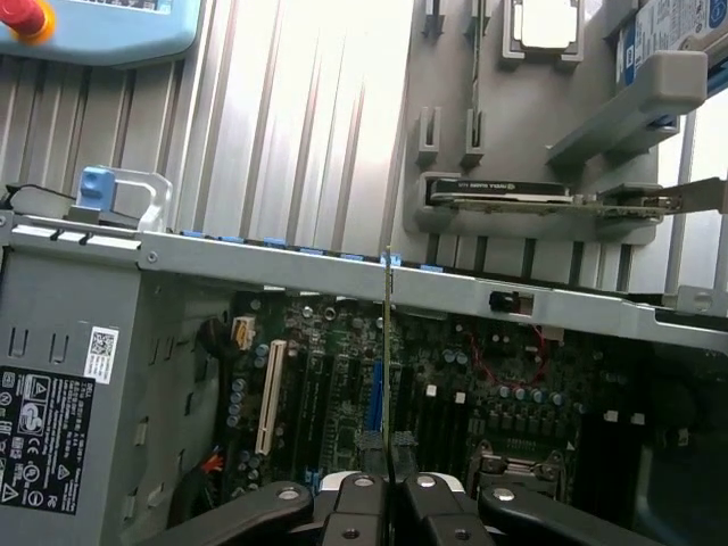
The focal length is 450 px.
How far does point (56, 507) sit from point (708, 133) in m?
0.52

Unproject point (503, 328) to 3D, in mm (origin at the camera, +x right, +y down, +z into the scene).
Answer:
(109, 39, 347)

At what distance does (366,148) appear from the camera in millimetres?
376

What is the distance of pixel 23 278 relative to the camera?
8.31 inches

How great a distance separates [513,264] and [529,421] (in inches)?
4.93

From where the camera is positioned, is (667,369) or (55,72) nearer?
(667,369)

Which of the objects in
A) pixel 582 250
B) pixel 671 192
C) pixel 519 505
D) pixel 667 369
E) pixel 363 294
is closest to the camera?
pixel 519 505

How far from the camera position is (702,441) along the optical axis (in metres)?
0.29

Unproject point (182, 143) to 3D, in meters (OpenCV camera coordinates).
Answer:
(-0.154, -0.115, 0.381)

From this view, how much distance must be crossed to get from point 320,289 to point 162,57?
28.5 cm

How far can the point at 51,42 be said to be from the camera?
1.155ft

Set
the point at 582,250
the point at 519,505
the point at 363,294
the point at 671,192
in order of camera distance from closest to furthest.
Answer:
the point at 519,505
the point at 363,294
the point at 671,192
the point at 582,250

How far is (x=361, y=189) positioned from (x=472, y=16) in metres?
0.16

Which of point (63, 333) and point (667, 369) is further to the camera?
point (667, 369)

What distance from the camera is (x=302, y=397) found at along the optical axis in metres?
0.35

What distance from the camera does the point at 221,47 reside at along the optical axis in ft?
1.26

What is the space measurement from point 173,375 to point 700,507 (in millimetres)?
342

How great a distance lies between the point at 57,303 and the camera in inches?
8.30

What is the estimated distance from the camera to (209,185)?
379mm

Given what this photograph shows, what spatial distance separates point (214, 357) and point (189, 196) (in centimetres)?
14.6

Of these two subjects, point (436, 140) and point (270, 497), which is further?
point (436, 140)

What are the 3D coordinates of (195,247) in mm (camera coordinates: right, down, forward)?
(-77, -14, 206)

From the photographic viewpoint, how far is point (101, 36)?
0.35m
